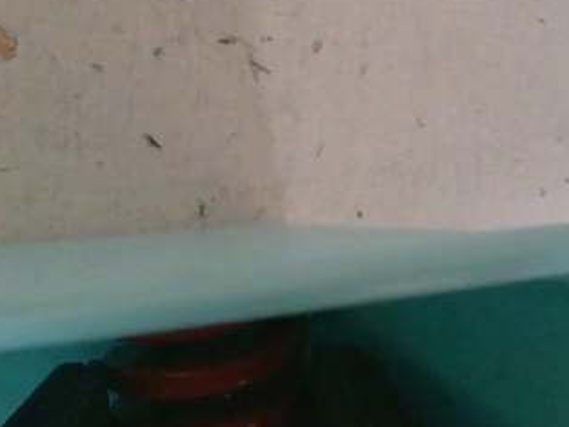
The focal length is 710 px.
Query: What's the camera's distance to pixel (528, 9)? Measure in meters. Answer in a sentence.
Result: In camera coordinates, pixel (528, 9) has a depth of 0.138 meters.
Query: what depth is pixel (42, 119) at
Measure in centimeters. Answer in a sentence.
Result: The distance from the camera to pixel (42, 119) is 10.4 centimeters.
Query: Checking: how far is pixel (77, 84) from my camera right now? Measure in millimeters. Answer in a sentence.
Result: Pixel (77, 84) sits 106 millimeters from the camera.
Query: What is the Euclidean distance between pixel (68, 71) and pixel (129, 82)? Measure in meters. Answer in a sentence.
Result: The real-world distance between pixel (68, 71) and pixel (129, 82) is approximately 0.010 meters.
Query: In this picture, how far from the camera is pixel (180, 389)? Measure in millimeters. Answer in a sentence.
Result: Relative to the camera, pixel (180, 389) sits at a depth of 82 millimeters.
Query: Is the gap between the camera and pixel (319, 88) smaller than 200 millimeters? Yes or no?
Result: yes
